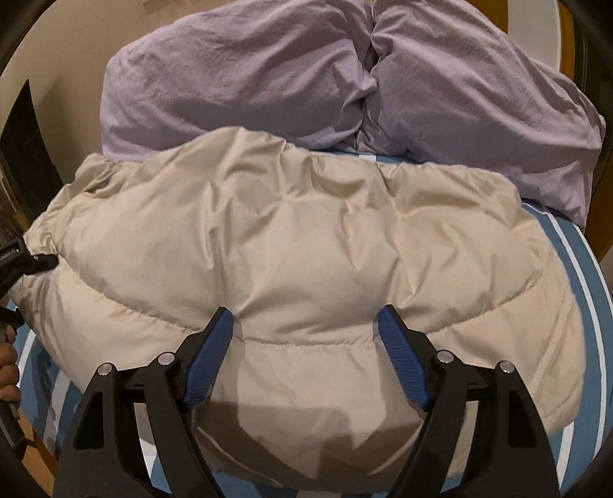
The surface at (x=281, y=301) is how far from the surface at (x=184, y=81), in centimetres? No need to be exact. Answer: Approximately 39 cm
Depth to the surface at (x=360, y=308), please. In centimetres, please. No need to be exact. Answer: Approximately 11 cm
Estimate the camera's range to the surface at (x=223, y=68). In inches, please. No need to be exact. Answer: Approximately 11 in
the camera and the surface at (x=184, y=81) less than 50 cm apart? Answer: Yes
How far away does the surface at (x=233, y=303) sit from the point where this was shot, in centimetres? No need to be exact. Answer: Approximately 12 cm
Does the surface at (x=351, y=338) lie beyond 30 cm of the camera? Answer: No
